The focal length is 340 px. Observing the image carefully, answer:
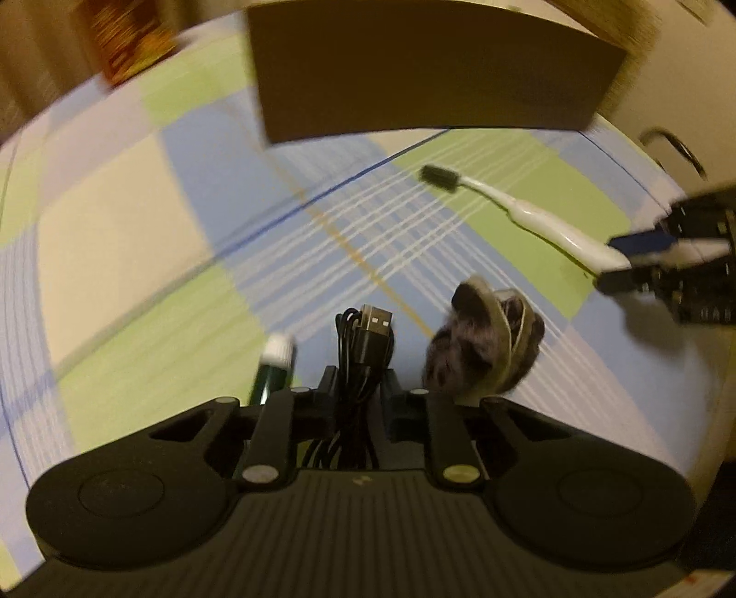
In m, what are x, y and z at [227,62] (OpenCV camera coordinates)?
(-0.157, -0.272, 0.312)

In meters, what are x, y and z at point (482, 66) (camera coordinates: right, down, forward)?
(0.091, -0.173, 0.208)

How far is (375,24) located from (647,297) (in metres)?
0.279

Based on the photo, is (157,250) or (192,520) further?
(157,250)

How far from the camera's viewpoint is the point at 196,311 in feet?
0.608

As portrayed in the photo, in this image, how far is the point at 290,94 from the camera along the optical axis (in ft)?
0.665

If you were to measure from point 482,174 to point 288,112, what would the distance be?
0.153 meters

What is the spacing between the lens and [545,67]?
0.210m

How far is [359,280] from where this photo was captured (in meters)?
0.199

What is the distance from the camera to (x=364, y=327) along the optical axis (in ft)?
0.500

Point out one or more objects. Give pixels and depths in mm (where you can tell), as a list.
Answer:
- red box (129, 41)
- dark furry scrunchie (487, 343): 129 mm
- coiled black USB cable (365, 343)
- white cap (278, 349): 166 mm

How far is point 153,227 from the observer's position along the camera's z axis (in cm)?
20.9

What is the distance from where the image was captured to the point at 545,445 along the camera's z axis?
0.064 metres

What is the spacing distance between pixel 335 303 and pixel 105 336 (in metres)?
0.151

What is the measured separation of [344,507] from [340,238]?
0.176 metres

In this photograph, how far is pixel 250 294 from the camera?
0.629 feet

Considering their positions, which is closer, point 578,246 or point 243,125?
point 578,246

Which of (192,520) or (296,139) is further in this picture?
(296,139)
